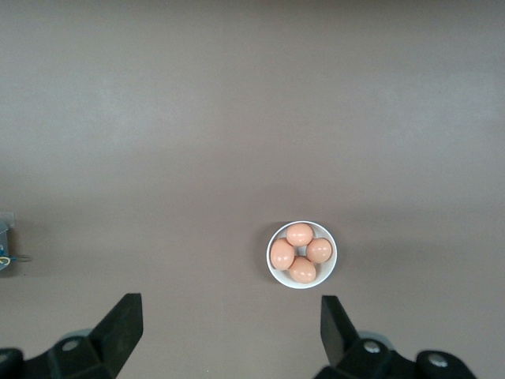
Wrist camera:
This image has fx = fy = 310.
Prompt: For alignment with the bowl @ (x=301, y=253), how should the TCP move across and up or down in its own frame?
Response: right by 9.8 centimeters and down by 9.6 centimeters

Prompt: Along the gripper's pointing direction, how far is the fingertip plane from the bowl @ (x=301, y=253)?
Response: roughly 36.9 centimeters

